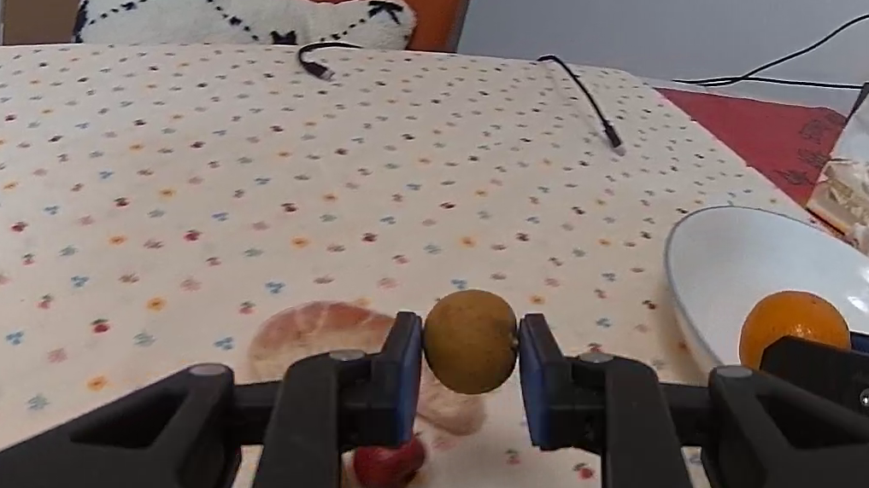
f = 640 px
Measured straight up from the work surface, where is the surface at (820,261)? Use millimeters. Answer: About 26 mm.
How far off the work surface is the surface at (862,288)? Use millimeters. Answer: About 25 mm.
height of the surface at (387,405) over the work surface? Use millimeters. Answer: About 103 mm.
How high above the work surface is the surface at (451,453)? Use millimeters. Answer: About 0 mm.
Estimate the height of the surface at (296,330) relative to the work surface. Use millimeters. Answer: About 16 mm.
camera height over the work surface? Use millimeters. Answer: About 185 mm.
